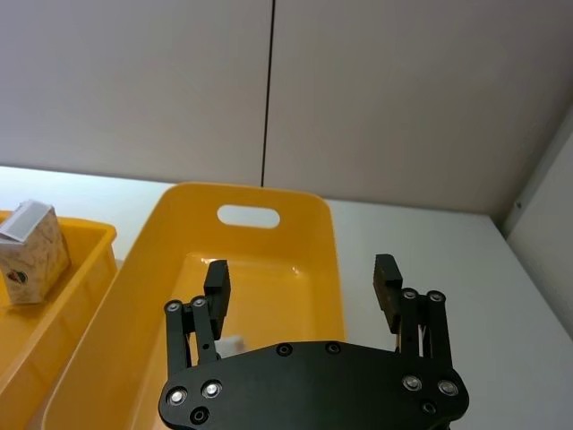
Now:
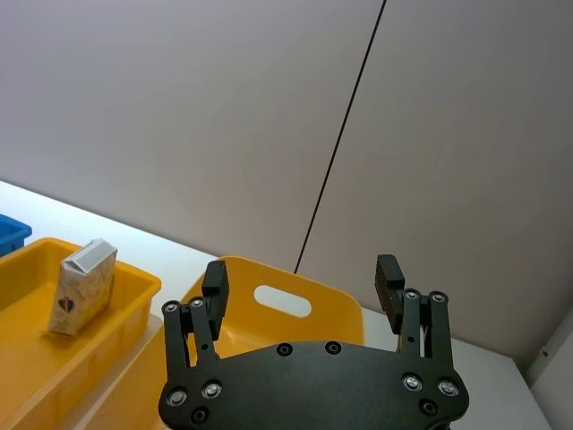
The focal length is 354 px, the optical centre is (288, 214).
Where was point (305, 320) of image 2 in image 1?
[275, 230]
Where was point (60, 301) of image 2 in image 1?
[9, 275]
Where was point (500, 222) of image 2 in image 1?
[466, 80]
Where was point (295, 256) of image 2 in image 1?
[258, 164]
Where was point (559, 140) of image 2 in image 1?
out of view
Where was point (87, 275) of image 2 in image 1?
[24, 243]
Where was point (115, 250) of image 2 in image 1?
[50, 208]
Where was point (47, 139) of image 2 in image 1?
out of view
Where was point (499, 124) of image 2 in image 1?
out of view
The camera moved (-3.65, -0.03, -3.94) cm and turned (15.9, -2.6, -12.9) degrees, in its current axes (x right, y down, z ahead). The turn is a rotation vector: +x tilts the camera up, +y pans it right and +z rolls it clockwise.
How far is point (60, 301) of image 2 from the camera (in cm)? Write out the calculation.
Match in image 1: (9, 275)
Lens distortion: small
Corrected for the turn = (9, 275) rotated by (-15.9, 2.6, 12.9) degrees = (0, 312)
Disparity in x = 0 − 60 = -60 px
Pixels from centre = 0 − 288 = -288 px
Depth = (focal length × move right − pixels from centre × move ahead) / disparity = (354 × (-3.65) − (-288) × (-3.94)) / (-60) = (-1292.1 − 1134.72) / (-60) = -2426.82 / (-60) = 40.4 cm
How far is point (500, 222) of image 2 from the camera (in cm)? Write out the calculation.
Match in image 1: (466, 80)
Lens distortion: small
Corrected for the turn = (466, 80) rotated by (-15.9, 2.6, 12.9) degrees = (492, 224)
Disparity in x = 492 − 500 = -8 px, too small to triangulate
Depth by eye ≈ 57.6 cm
